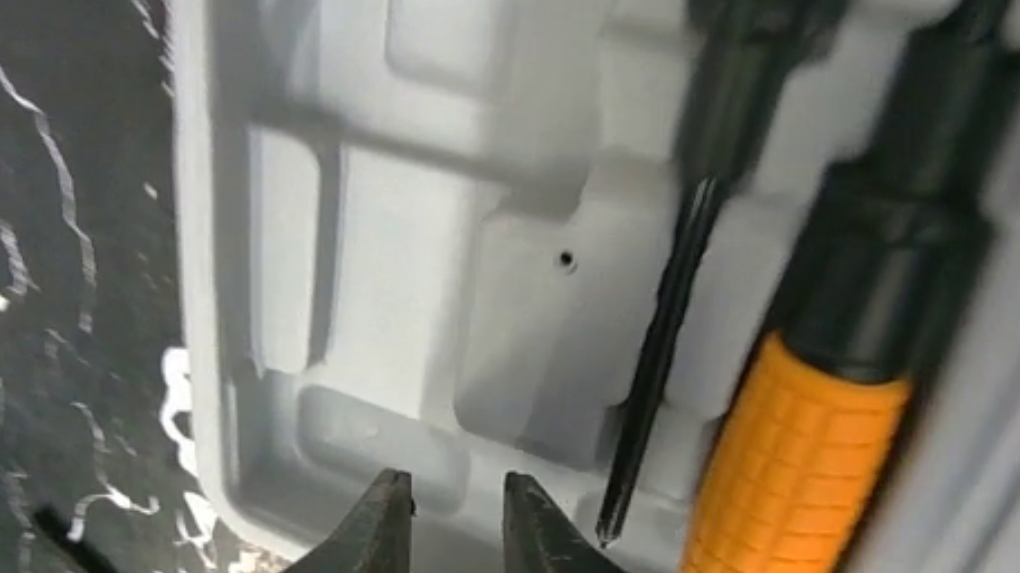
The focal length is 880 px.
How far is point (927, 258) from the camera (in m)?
0.10
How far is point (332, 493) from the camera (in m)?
0.18
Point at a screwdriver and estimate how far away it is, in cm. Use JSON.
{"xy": [810, 428], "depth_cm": 11.6}
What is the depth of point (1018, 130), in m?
0.09
